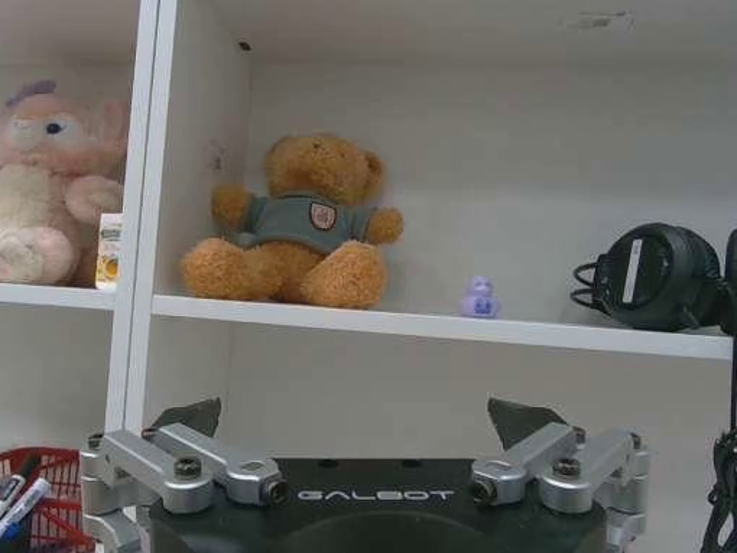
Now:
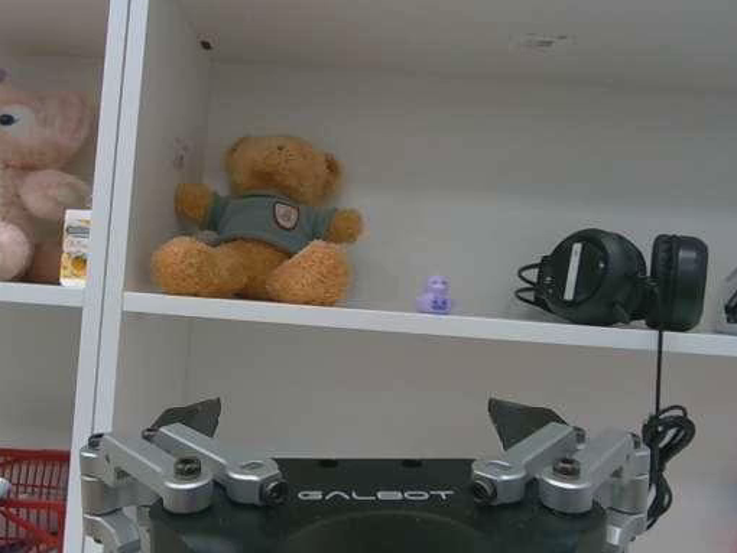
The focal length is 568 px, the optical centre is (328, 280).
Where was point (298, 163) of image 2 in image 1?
[335, 162]
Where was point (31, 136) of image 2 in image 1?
[76, 143]
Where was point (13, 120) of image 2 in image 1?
[60, 129]
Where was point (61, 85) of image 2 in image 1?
[108, 94]
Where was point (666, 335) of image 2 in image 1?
out of view
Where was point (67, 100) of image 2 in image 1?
[111, 107]
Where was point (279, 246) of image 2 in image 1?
[314, 247]
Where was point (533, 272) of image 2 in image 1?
[590, 272]
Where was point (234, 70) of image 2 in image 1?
[275, 70]
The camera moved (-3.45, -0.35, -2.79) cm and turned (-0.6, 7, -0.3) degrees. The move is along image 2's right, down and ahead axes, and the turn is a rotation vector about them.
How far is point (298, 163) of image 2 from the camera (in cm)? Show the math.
Match in image 1: (335, 162)
Lens distortion: small
With the camera's turn undone = (335, 162) rotated by (0.6, -7, 0.3) degrees = (266, 155)
Shift in x = 266 − 298 = -32 px
Pixels from centre = 266 − 328 = -62 px
Depth = (focal length × move right − pixels from centre × move ahead) ÷ shift = (568 × (-3.45) − (-62) × (-2.79)) ÷ (-32) = (-1959.6 − 172.98) ÷ (-32) = -2132.58 ÷ (-32) = 66.6 cm
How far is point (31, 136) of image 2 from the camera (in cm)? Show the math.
Match in image 1: (76, 143)
Lens distortion: small
With the camera's turn undone = (76, 143) rotated by (0.6, -7, 0.3) degrees = (-12, 126)
Shift in x = -12 − 31 = -43 px
Pixels from centre = -12 − 328 = -340 px
Depth = (focal length × move right − pixels from centre × move ahead) ÷ shift = (568 × (-3.45) − (-340) × (-2.79)) ÷ (-43) = (-1959.6 − 948.6) ÷ (-43) = -2908.2 ÷ (-43) = 67.6 cm
